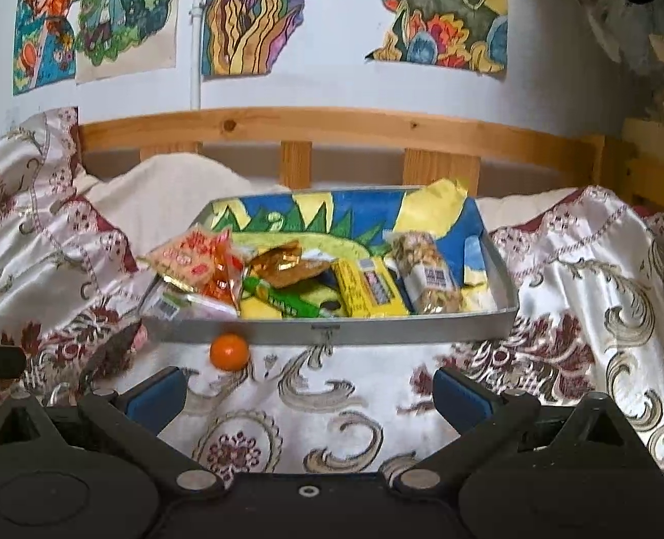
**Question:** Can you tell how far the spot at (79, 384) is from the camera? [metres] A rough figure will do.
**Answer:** approx. 0.26 metres

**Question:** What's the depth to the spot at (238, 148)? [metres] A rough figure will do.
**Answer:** approx. 0.58 metres

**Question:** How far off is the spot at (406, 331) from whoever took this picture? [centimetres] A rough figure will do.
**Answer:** approx. 31 centimetres

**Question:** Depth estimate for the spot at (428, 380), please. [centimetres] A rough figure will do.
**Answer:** approx. 28 centimetres

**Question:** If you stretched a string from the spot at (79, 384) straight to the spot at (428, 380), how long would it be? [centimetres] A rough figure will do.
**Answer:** approx. 29 centimetres

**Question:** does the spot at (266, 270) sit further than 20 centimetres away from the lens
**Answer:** yes

